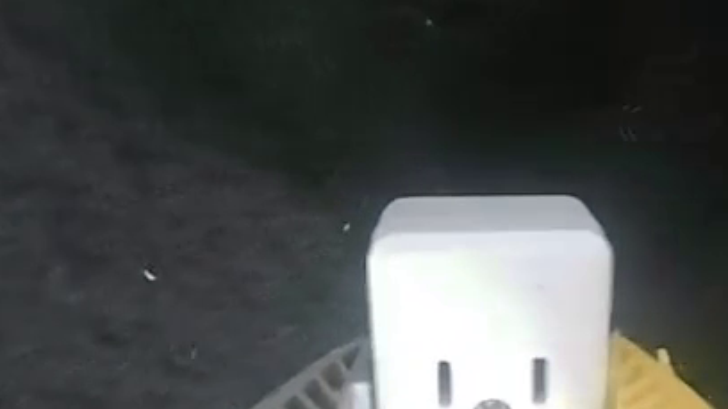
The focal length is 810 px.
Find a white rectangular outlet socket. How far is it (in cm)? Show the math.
Position in the image: (491, 286)
Edge pixels: (377, 396), (603, 396)
Size in the image = 603 − 377 = 226 px
True size ≈ 3.1 cm
Depth = focal length × true size / size in the image = 810 × 3.1 / 226 = 11.1 cm
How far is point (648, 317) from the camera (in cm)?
16.3
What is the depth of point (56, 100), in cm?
12.2
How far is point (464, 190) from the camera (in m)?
0.140
